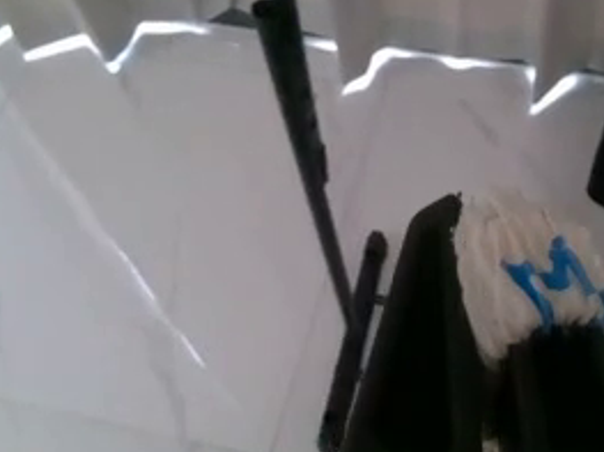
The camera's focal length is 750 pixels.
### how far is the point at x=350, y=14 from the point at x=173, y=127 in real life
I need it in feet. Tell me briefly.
Looks like 1.4 ft.

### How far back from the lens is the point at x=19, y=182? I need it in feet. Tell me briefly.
5.1 ft, roughly.

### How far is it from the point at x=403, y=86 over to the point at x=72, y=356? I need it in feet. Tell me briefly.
About 2.7 ft.

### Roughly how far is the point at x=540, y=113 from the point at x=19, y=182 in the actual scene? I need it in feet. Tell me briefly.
Looks like 3.4 ft.

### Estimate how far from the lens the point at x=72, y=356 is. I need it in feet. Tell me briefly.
I'd estimate 4.4 ft.

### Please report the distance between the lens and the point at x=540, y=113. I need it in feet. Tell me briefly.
Looks like 4.8 ft.

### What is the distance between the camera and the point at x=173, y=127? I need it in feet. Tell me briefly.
I'd say 5.1 ft.

